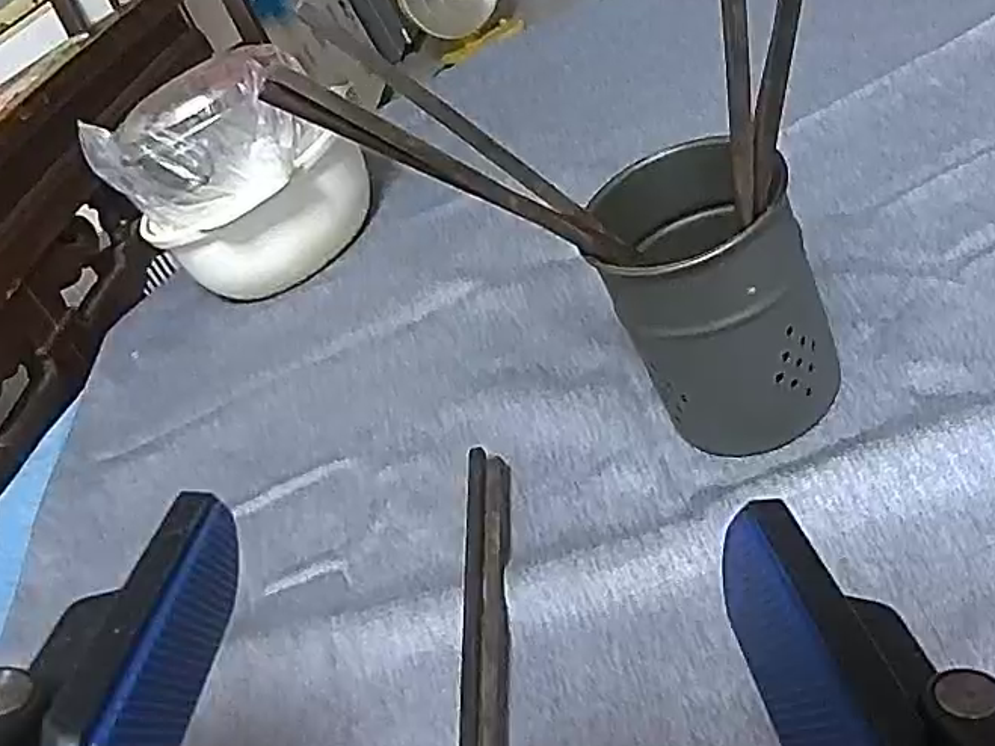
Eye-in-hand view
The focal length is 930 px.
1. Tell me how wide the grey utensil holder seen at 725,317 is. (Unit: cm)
Something like 7.2 centimetres.
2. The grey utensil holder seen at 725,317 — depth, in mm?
It's 312 millimetres away.
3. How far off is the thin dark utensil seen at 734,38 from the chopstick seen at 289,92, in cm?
~13.9 centimetres
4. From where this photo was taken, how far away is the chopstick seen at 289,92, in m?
Roughly 0.290 metres from the viewpoint.
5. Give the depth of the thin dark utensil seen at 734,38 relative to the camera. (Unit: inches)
It's roughly 9.6 inches from the lens.
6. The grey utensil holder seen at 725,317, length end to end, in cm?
Best guess, 12.5 centimetres.
